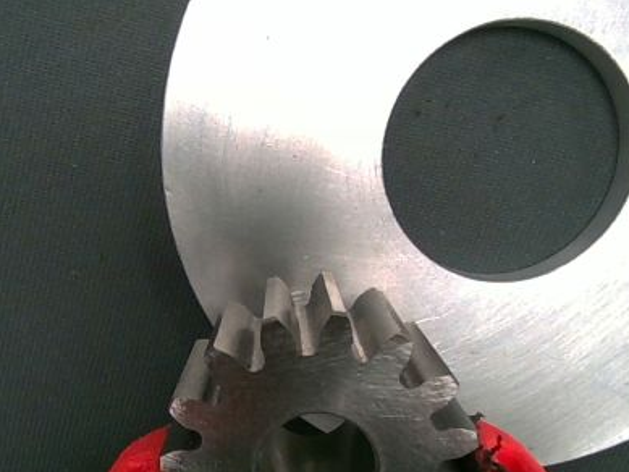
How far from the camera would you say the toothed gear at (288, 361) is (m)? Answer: 0.077 meters
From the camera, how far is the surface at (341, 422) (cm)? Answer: 10.1 centimeters
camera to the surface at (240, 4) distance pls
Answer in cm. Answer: 12.1 centimeters
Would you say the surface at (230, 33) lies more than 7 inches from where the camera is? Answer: No
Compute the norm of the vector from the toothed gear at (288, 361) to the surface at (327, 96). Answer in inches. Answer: 2.5 inches
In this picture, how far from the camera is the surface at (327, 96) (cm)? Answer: 12.5 centimeters
